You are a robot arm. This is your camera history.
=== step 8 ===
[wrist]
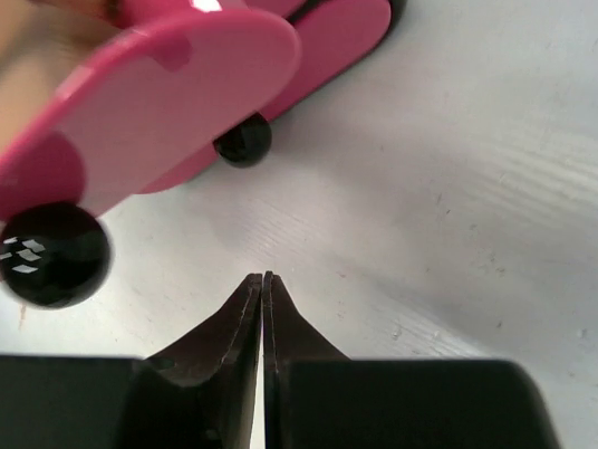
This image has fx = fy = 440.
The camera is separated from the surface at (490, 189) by 19 cm.
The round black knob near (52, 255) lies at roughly 11 cm from the camera.
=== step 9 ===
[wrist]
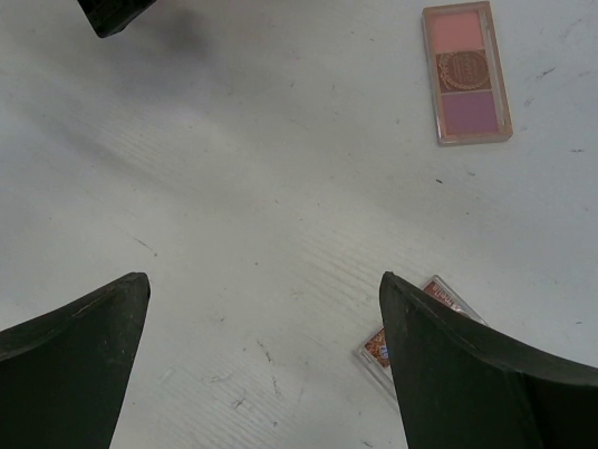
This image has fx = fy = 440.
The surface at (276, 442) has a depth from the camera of 27 cm.
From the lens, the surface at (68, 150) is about 33 cm away.
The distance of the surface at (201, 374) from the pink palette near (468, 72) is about 27 cm.
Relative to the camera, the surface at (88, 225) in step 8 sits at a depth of 12 cm.
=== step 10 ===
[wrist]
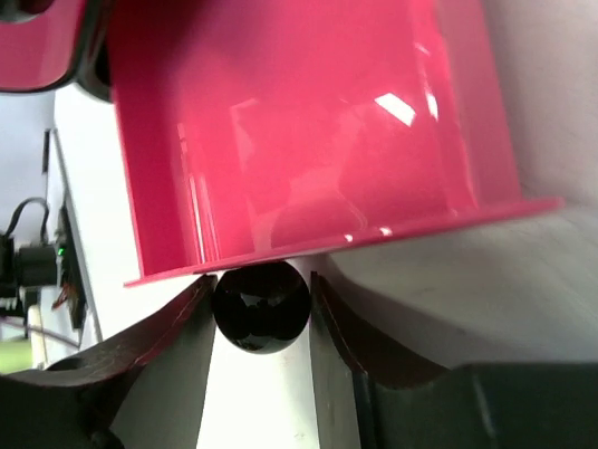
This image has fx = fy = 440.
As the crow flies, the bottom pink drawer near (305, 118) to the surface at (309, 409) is 10 cm.
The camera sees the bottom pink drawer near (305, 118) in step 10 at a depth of 14 cm.
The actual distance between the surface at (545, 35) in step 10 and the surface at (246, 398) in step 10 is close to 17 cm.
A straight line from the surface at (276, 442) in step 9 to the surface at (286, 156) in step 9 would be 19 cm long.
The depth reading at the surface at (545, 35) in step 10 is 9 cm.
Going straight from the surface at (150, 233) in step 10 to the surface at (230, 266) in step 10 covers 9 cm.
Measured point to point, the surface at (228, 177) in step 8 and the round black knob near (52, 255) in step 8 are 16 cm apart.
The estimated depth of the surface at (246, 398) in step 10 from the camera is 20 cm.
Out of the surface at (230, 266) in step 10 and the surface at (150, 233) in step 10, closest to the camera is the surface at (230, 266) in step 10.
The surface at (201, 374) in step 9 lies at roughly 28 cm from the camera.
